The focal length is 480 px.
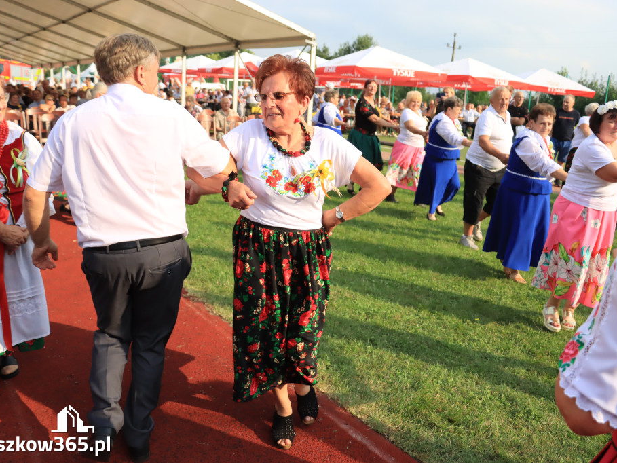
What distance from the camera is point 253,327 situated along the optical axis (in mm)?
2602

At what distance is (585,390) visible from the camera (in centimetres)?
103

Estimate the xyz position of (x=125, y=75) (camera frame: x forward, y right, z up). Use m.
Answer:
(2.21, -0.84, 0.72)

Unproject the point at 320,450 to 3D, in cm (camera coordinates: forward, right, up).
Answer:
(274, 7, -124)

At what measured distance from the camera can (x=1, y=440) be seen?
2.68 m

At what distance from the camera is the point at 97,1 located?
380 inches

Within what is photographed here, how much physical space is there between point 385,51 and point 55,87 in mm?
12478

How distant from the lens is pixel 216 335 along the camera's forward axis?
3971mm

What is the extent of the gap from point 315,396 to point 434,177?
17.7 ft

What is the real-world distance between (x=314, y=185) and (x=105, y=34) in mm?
12943

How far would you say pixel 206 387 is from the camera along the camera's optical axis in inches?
129

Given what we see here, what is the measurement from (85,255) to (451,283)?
4189mm

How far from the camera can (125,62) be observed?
2.18 m

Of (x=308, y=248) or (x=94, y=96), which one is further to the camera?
(x=94, y=96)

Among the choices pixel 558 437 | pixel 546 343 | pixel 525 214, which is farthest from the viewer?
pixel 525 214

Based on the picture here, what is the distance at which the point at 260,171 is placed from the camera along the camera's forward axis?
8.03 ft

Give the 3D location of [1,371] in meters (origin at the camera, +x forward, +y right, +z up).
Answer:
(3.26, -2.07, -0.94)

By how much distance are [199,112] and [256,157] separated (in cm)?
1321

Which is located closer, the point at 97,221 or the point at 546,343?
the point at 97,221

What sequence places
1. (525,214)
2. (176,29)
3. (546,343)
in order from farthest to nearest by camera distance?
(176,29) > (525,214) > (546,343)

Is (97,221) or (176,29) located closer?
(97,221)

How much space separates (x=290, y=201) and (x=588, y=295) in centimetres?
325

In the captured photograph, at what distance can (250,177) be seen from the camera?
2.48 meters
